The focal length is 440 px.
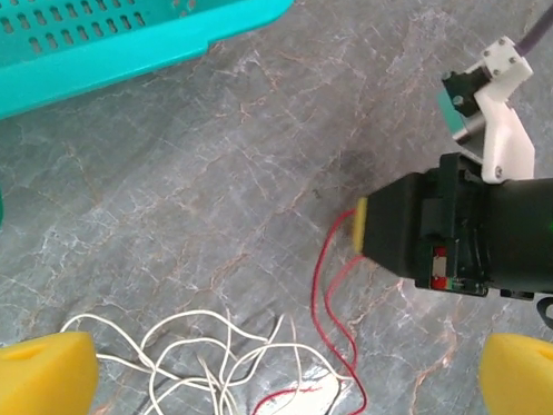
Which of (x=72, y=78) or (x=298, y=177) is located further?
(x=298, y=177)

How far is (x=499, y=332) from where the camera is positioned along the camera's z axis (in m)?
0.35

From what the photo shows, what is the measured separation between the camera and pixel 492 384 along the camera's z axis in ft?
0.30

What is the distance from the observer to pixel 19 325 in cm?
22.7

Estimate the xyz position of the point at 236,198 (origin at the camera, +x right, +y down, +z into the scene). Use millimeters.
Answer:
(-25, -6, 280)

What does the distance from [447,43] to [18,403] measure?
15.56 inches

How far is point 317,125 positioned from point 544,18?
0.28 m

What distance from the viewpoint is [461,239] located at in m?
0.21

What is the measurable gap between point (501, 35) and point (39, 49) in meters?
0.39

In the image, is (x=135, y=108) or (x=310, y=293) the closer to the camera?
(x=135, y=108)

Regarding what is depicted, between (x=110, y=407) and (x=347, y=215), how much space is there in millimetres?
185

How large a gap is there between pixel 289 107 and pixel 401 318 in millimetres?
168

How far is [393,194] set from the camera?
248 mm

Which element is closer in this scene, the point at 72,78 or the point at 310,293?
the point at 72,78

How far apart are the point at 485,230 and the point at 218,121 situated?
171 mm

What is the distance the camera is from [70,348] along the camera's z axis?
0.284 feet

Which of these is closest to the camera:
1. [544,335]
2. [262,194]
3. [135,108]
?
[135,108]

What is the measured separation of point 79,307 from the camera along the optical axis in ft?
0.78

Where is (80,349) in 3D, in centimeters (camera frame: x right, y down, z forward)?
(-4.0, 2.9, 9.1)

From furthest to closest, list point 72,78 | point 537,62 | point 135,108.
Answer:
point 537,62
point 135,108
point 72,78

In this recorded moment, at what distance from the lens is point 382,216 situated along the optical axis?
0.25 meters

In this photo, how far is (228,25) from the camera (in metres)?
0.18

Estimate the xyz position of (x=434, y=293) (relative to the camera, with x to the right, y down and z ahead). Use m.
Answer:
(0.117, 0.063, 0.324)
